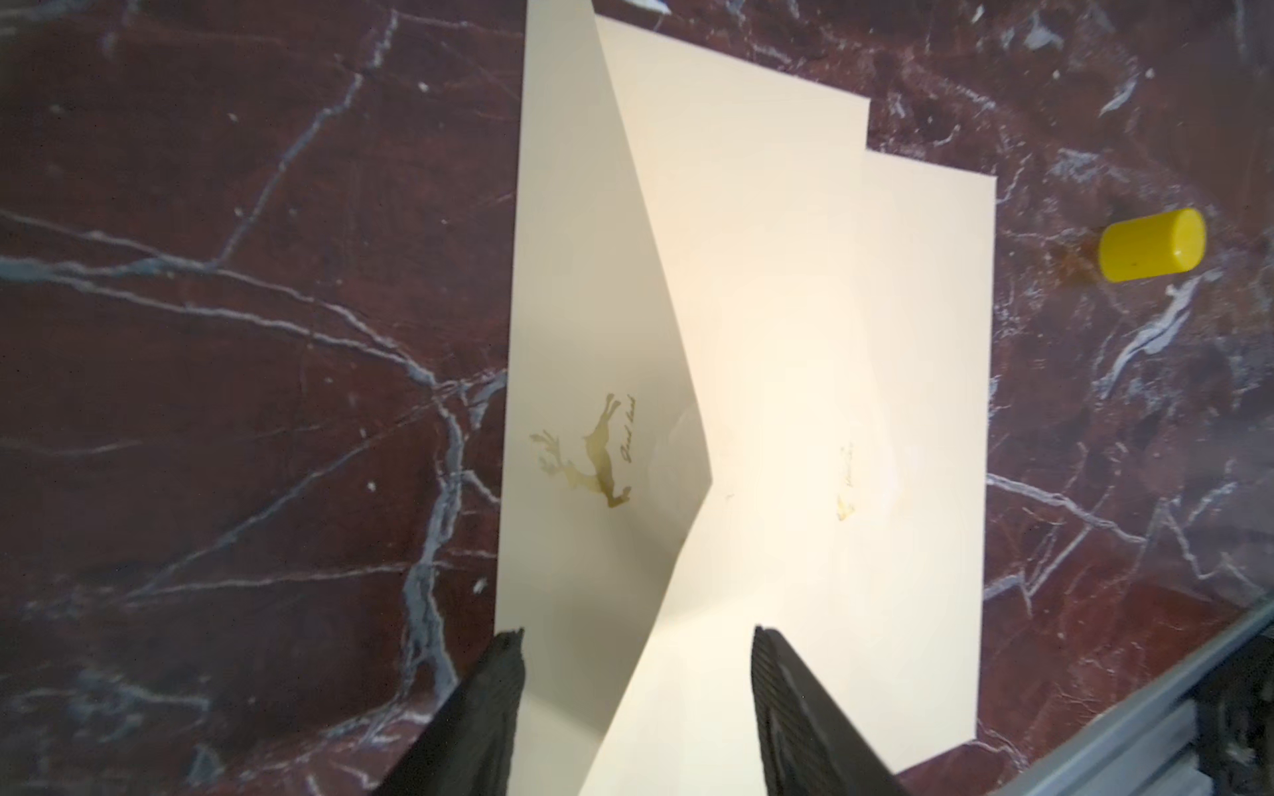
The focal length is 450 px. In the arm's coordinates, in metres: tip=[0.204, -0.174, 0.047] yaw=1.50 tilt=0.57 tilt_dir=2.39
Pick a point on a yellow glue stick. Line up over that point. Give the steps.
Yellow glue stick: pixel (1156, 244)
Going straight down, the gripper lands at: (589, 579)
Gap right in the picture ≈ 0.247 m
Gap up in the picture ≈ 0.107 m
Picture right, in the arm's axes = (cos(yaw), sin(yaw)) = (cos(1.50), sin(1.50)) = (0.071, 0.997)
Picture up, in the arm's axes = (-sin(yaw), cos(yaw)) = (-0.997, 0.071)
Move = gap right * picture right + gap up * picture up = 0.247 * (0.071, 0.997) + 0.107 * (-0.997, 0.071) = (-0.089, 0.254) m
Target = tip + move = (0.204, -0.174) + (-0.089, 0.254) = (0.115, 0.080) m
Length of the move = sqrt((-0.089)^2 + 0.254^2) = 0.269 m
Lined up before the move (within 0.02 m)? 0.269 >= 0.02, so no
